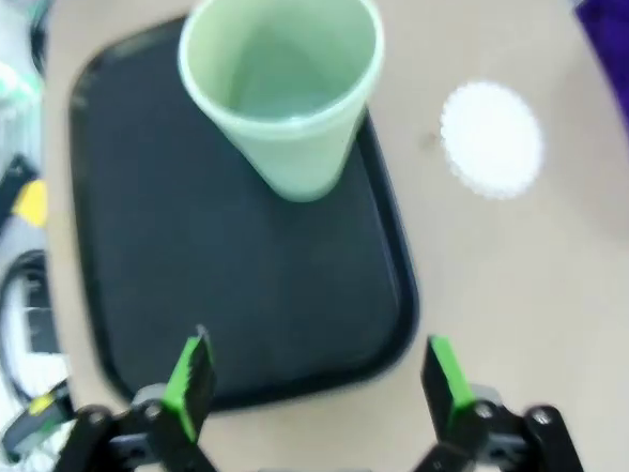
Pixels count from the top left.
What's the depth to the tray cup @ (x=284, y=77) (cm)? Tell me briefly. The distance between the lens and the tray cup @ (x=284, y=77) is 24.3 cm.
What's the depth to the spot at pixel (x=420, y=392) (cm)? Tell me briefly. The distance between the lens and the spot at pixel (x=420, y=392) is 28.1 cm.
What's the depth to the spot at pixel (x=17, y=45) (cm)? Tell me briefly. The distance between the lens and the spot at pixel (x=17, y=45) is 42.9 cm.
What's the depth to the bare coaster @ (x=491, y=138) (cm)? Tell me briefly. The distance between the lens and the bare coaster @ (x=491, y=138) is 30.0 cm.
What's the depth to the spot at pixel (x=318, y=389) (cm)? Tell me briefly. The distance between the lens and the spot at pixel (x=318, y=389) is 27.4 cm.
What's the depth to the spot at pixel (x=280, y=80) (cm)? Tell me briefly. The distance between the lens and the spot at pixel (x=280, y=80) is 24.6 cm.
